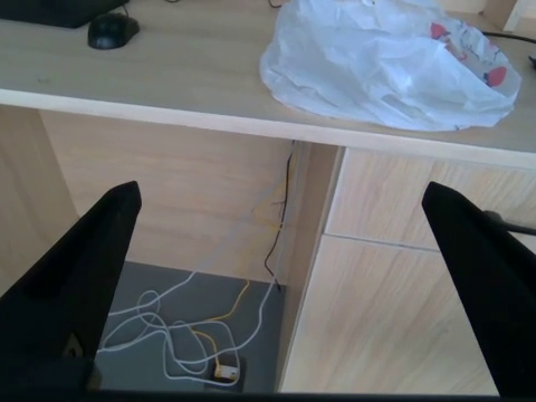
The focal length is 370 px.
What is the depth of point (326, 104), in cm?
36.0
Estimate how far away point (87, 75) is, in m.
0.424
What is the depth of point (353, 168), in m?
0.395
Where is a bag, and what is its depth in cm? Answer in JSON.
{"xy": [377, 61], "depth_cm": 29.1}
